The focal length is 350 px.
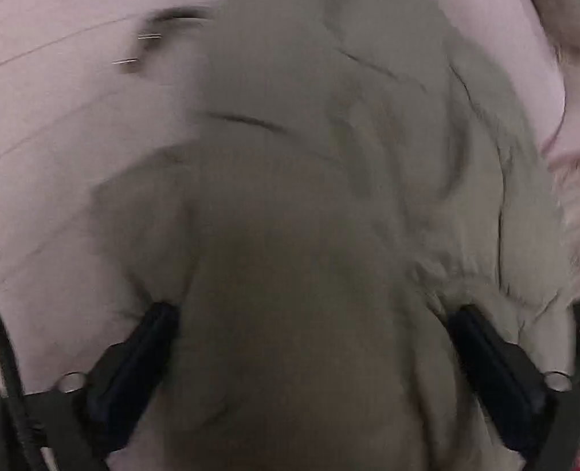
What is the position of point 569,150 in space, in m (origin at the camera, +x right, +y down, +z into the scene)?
(0.704, -0.204, 0.669)

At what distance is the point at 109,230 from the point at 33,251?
27 millimetres

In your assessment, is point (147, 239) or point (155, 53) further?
point (155, 53)

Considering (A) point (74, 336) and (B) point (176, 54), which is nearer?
(A) point (74, 336)

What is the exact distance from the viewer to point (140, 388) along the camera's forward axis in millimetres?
81

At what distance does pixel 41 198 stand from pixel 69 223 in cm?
1.2

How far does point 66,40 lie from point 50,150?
46 mm

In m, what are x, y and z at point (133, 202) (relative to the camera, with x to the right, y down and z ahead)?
(-0.052, -0.010, 0.108)

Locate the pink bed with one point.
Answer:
(22, 44)

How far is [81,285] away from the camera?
9.4cm

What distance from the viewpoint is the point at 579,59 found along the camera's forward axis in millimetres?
456

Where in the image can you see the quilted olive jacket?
[349,181]

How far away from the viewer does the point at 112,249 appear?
0.102 m

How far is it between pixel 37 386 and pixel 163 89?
0.117 meters

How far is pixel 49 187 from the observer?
0.093 meters

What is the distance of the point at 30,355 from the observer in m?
0.079

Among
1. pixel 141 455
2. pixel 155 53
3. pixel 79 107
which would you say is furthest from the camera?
pixel 155 53

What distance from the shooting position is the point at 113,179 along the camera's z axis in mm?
108

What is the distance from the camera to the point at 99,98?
0.109 meters
